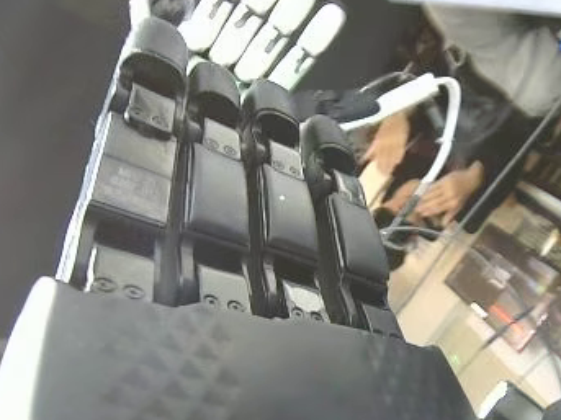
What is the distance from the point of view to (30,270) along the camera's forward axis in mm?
1139

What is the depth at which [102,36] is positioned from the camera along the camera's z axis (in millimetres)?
984

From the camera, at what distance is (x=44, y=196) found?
1.072m

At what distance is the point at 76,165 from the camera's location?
1.072 meters

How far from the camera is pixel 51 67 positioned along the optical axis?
3.181 feet
